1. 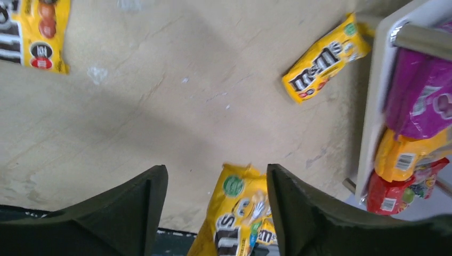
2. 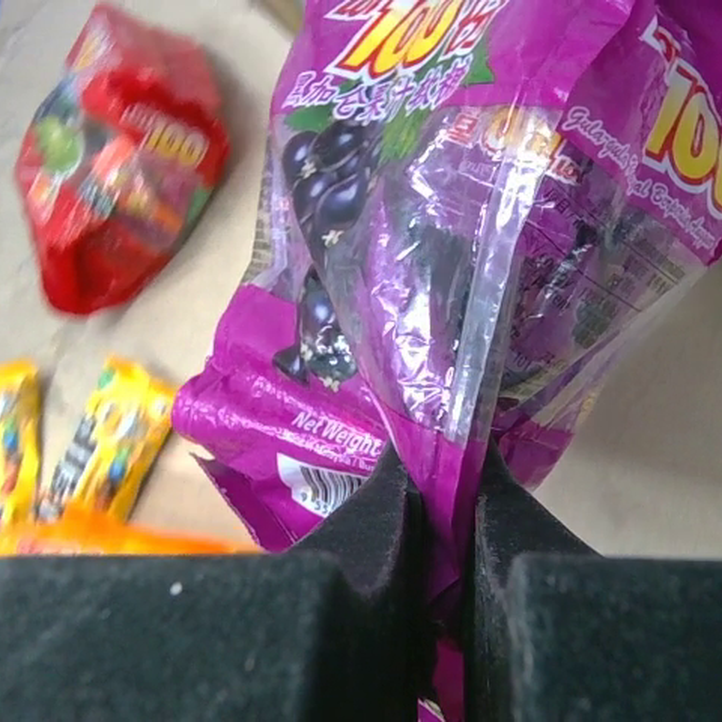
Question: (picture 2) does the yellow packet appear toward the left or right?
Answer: left

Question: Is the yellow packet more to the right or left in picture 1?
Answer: right

